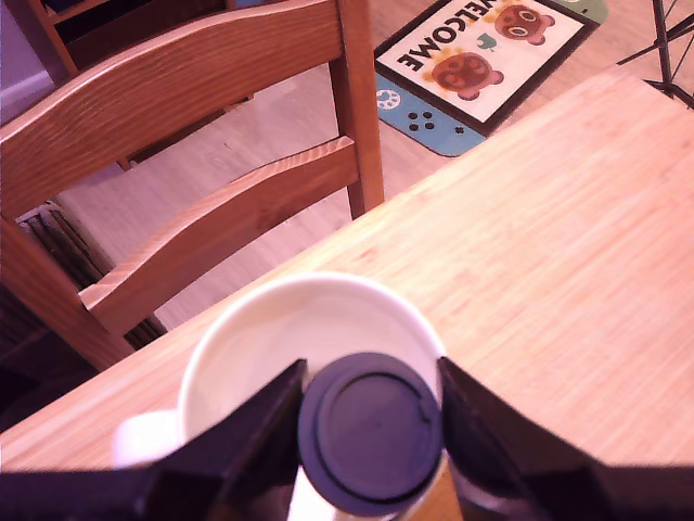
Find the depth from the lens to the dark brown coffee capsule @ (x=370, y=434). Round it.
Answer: 11 cm
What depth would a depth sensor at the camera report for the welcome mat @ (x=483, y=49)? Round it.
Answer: 143 cm
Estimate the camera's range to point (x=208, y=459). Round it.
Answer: 8 cm
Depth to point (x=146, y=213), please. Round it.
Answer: 116 cm
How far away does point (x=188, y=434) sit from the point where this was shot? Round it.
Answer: 14 cm
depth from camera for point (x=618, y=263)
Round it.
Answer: 26 cm
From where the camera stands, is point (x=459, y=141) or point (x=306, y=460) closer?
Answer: point (x=306, y=460)
